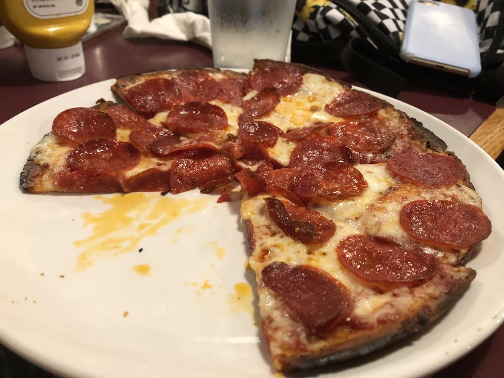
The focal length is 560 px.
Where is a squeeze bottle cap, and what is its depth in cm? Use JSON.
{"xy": [56, 63], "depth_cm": 40.5}
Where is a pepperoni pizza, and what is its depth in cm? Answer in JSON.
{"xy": [299, 187], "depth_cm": 28.1}
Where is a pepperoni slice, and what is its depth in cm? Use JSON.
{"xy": [385, 262], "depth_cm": 23.7}
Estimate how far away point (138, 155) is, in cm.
31.0
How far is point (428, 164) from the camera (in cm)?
29.3
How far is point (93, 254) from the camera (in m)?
0.253
